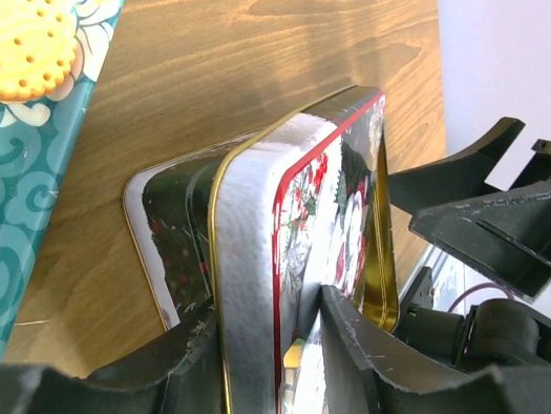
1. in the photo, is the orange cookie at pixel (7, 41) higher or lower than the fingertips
The orange cookie at pixel (7, 41) is higher in the photo.
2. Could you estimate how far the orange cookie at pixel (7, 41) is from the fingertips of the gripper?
11.7 cm from the fingertips.
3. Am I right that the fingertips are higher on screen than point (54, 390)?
Yes.
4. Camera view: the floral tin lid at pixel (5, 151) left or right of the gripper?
Hmm, left.
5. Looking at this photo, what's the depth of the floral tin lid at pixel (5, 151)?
Its depth is about 13.9 cm.
